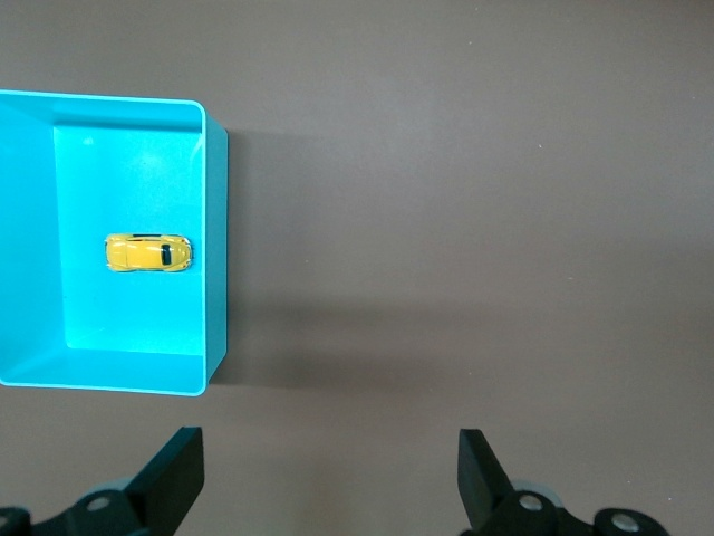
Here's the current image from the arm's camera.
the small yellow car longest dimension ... 0.104 metres
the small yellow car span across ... 0.043 metres
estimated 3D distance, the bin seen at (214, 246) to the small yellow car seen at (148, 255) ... 0.096 metres
